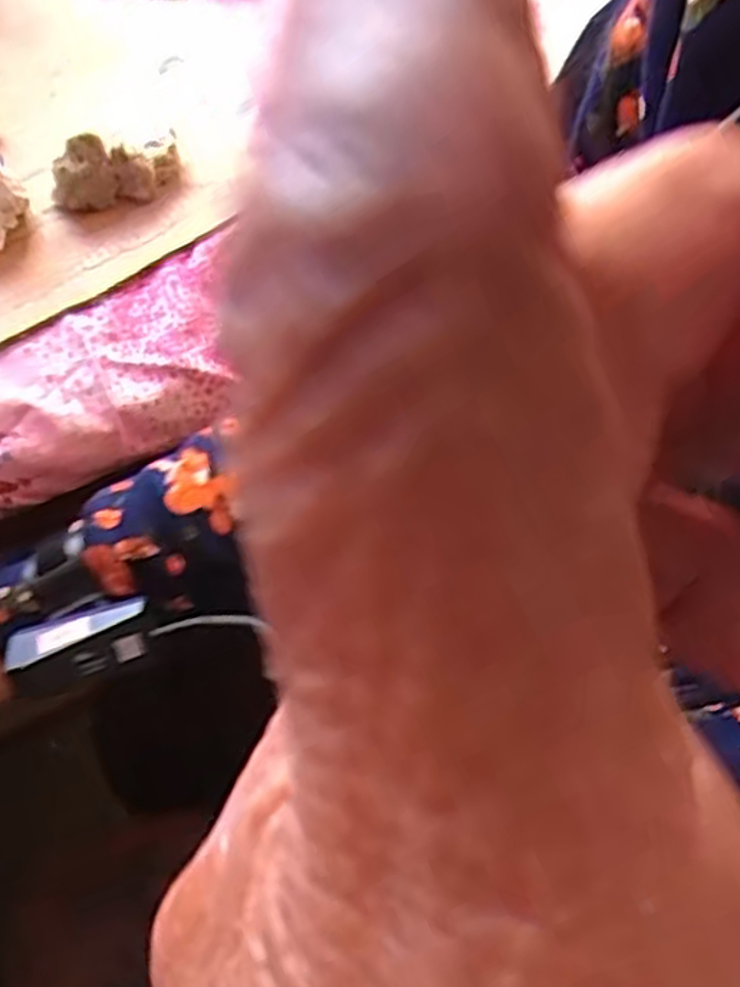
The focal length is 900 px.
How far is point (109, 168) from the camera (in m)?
0.523
